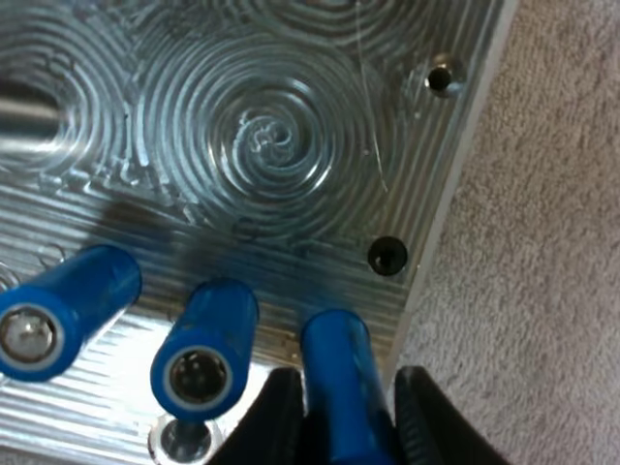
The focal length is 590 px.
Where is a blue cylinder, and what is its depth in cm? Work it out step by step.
Position in the image: (201, 363)
Endpoints: (172, 328), (247, 373)
Size in the image = √((247 − 172)² + (373 − 328)²) = 87 px
True size ≈ 1.8 cm
Distance from the camera = focal length × true size ÷ size in the image = 590 × 1.8 ÷ 87 = 12.2 cm
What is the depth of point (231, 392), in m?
0.112
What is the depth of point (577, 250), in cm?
21.8
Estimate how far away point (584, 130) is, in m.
0.210
